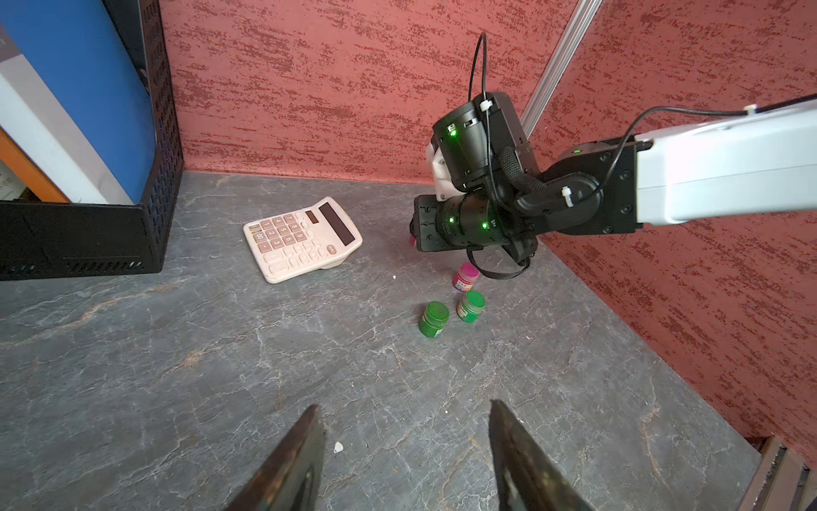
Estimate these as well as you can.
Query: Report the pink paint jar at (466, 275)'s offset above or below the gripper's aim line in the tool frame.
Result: down by 15.8 cm
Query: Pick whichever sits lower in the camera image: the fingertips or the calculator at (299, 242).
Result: the fingertips
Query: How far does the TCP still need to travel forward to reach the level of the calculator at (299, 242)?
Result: approximately 32.5 cm
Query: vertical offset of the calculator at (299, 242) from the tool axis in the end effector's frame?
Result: down by 9.1 cm
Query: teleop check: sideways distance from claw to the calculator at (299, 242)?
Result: left by 15.7 cm
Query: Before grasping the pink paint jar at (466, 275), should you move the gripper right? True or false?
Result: true
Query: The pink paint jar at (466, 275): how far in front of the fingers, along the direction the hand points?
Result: approximately 34.7 cm
